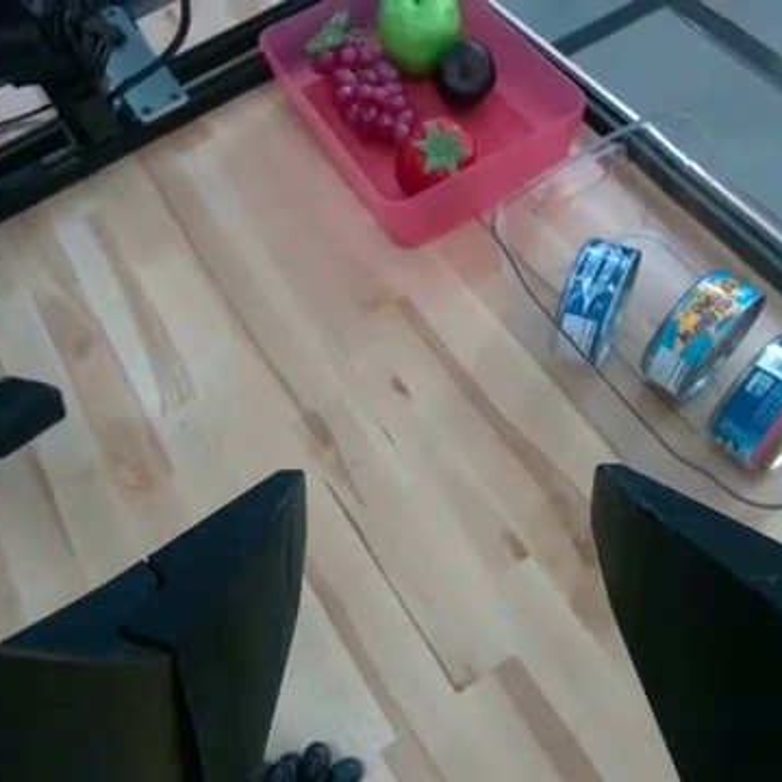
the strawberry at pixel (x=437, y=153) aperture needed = 6 cm
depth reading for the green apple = 62 cm
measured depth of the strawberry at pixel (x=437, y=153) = 55 cm
